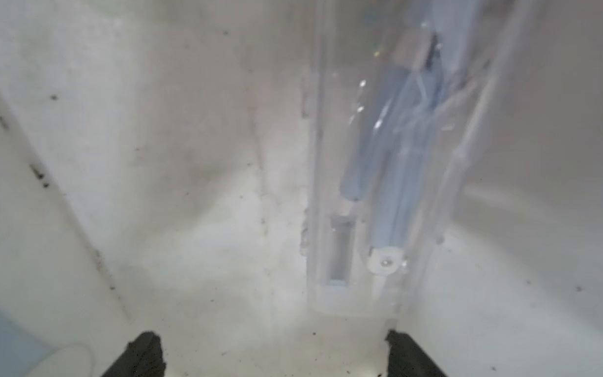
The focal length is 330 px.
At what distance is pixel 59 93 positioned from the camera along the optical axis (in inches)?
3.25

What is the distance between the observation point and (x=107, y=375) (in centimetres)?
7.4

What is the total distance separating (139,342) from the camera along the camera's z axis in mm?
86

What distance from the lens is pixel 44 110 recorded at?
3.37 inches

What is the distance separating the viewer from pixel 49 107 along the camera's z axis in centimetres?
8.5
